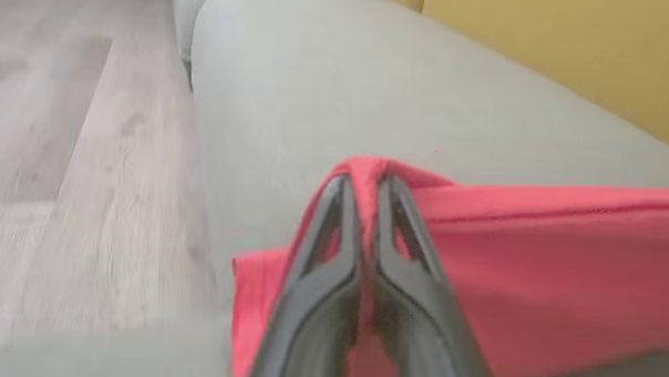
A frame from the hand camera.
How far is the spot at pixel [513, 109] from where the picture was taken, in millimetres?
About 649 millimetres.
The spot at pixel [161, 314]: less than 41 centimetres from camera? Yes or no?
No.
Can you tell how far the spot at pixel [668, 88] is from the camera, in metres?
That's 0.740 metres.
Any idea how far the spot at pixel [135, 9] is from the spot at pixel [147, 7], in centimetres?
Around 9.4 centimetres, point to point.
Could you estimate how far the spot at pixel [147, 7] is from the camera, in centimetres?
Roughly 258.5 centimetres.
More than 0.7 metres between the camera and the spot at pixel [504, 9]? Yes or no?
Yes.
